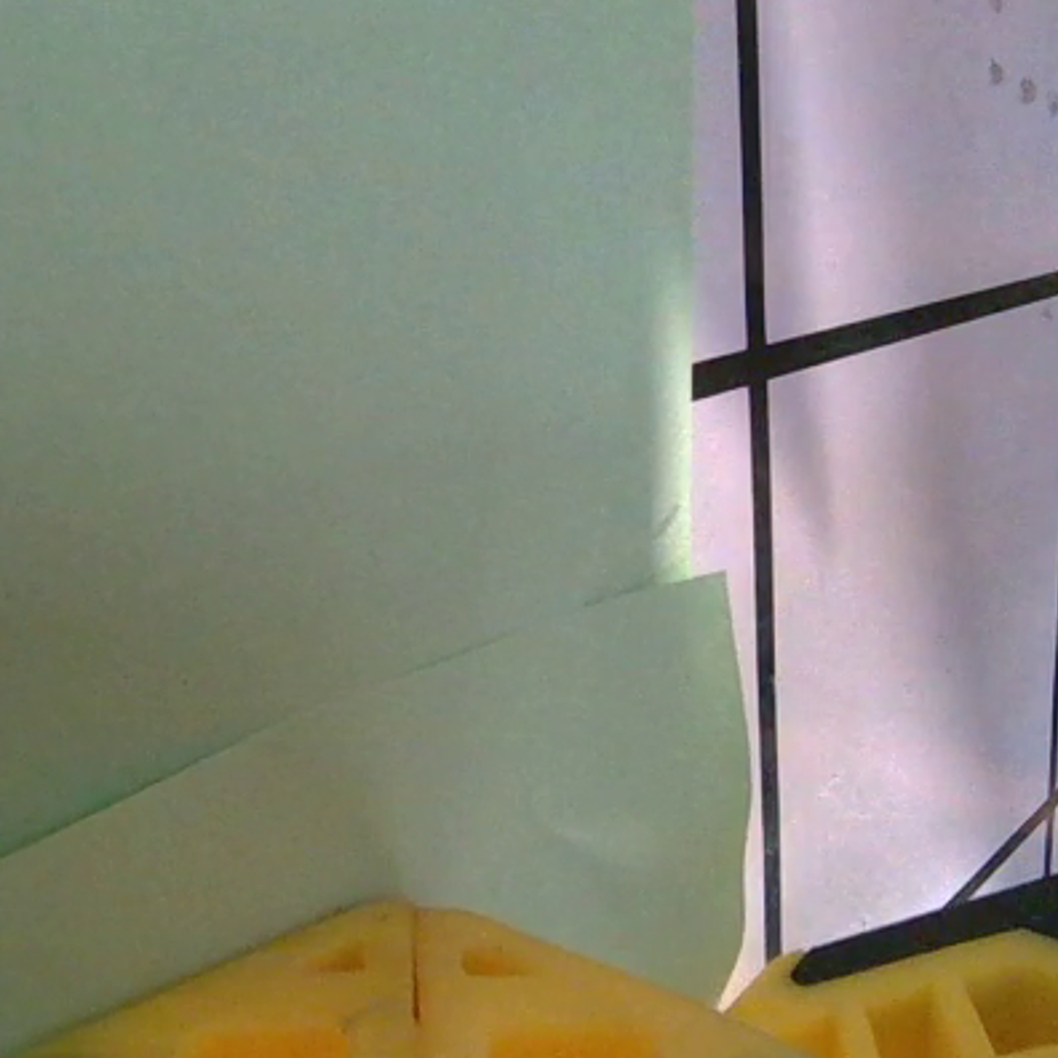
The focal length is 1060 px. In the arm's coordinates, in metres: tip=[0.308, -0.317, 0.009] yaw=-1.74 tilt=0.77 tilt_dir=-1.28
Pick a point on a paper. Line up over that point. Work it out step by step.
Paper: at (546, 781)
Spot straight below the gripper: (391, 954)
Offset right in the picture ≈ 0.019 m
Offset up in the picture ≈ 0.012 m
Picture right, in the arm's axes = (cos(yaw), sin(yaw)) = (cos(-1.74), sin(-1.74)) = (-0.168, -0.986)
Picture up, in the arm's axes = (-sin(yaw), cos(yaw)) = (0.986, -0.168)
Move = offset right * picture right + offset up * picture up = 0.019 * (-0.168, -0.986) + 0.012 * (0.986, -0.168) = (0.009, -0.021) m
Goal = tip + move = (0.308, -0.317) + (0.009, -0.021) = (0.317, -0.338) m
Length of the move = sqrt(0.009^2 + (-0.021)^2) = 0.023 m
Lined up before moving (within 0.02 m)? 0.023 >= 0.02, so no
